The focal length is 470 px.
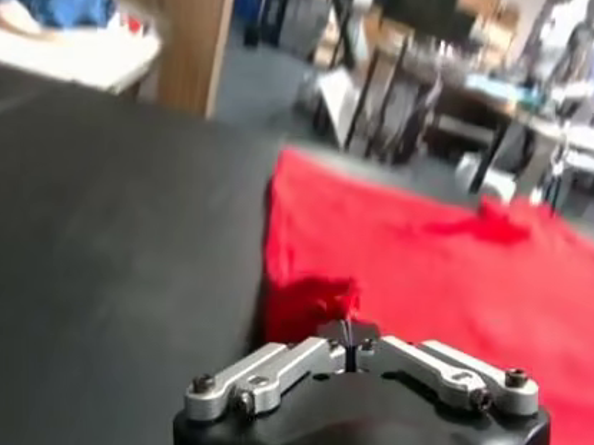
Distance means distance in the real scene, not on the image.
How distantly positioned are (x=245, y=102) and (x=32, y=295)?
3529 millimetres

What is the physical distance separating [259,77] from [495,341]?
4.395 meters

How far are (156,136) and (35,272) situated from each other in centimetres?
28.2

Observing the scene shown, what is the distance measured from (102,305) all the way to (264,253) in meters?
0.147

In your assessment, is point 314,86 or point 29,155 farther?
point 314,86

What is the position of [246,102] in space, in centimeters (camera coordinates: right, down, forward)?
(-38.4, -93.6, 369.2)

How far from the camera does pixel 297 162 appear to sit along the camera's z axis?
2.003 feet

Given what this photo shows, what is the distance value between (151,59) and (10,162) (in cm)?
58.5

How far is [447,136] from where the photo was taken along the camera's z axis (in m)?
3.991

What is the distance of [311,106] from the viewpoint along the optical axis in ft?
12.699

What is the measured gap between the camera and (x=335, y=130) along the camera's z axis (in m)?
3.261

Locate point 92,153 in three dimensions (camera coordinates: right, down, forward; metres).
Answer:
(-0.204, -0.069, 0.482)

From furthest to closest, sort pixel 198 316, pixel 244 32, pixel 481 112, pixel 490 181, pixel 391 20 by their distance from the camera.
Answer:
1. pixel 244 32
2. pixel 481 112
3. pixel 490 181
4. pixel 391 20
5. pixel 198 316

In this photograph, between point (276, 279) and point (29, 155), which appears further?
point (29, 155)

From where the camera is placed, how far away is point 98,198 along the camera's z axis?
1.356ft

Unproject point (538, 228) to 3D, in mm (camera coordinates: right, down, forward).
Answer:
(350, 8, 657)

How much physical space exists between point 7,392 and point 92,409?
0.132ft

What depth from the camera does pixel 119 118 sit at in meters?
0.581

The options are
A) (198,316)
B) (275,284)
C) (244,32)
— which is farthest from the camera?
(244,32)

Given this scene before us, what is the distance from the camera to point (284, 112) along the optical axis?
3.736 m

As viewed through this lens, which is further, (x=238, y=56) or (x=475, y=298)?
(x=238, y=56)

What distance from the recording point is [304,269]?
1.317 ft

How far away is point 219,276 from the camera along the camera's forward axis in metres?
0.368
